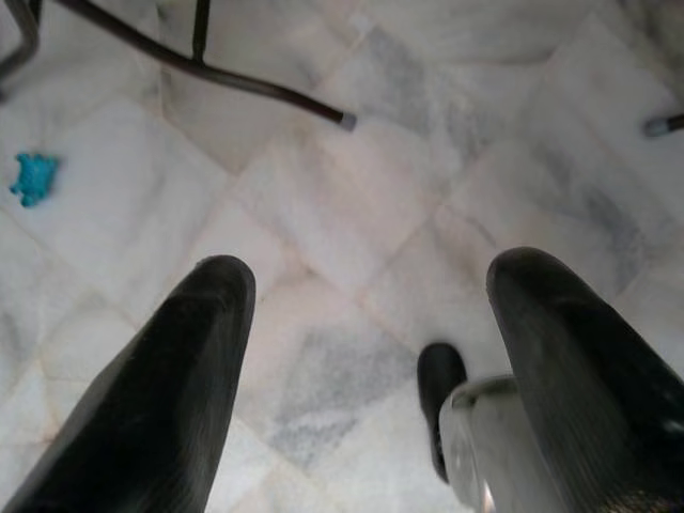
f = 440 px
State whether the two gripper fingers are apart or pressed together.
The gripper fingers are apart.

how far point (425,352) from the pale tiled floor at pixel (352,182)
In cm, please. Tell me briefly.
Roughly 27.4cm.

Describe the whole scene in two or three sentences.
Two dark gripper fingers reach in from the bottom of the view over a pale, marble-look floor with grey patches. A small bright blue-green item lies on the floor at the left, and thin dark metal bars are at the top. Near the right finger is a shiny metallic object with a black, rounded, handle-like part.

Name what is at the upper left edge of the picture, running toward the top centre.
Thin dark metal bars

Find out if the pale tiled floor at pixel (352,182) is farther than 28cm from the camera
Yes

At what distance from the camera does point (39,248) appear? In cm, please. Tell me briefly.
70.2cm.

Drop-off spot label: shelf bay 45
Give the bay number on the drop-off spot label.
Bay 45

